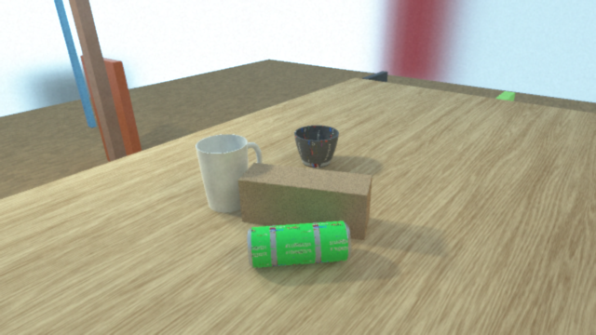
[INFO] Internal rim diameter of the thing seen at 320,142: 9 cm
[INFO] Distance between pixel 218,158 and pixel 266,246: 17 cm
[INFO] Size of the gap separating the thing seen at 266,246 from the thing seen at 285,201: 2 cm
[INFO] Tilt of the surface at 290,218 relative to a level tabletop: 90°
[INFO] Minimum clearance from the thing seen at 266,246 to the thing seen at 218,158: 11 cm
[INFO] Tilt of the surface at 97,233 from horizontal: 0°
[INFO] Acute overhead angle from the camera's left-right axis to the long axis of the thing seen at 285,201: 16°
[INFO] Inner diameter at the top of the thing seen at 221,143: 8 cm
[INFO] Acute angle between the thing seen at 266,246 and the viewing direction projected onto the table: 85°
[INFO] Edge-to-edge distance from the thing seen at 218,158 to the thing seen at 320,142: 10 cm
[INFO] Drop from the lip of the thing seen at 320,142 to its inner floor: 6 cm
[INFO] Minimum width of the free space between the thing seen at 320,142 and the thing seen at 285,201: 14 cm
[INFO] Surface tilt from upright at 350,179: 90°
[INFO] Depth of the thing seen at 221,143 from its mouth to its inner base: 11 cm
